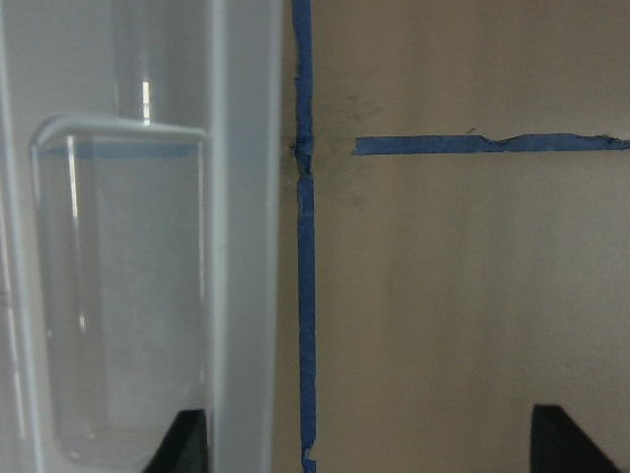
The distance from the camera to point (274, 356) is 13.2 in.
The distance from point (455, 139) to point (25, 218) is 10.0 in.
Measured from the camera, point (47, 273) is 12.6 in away.
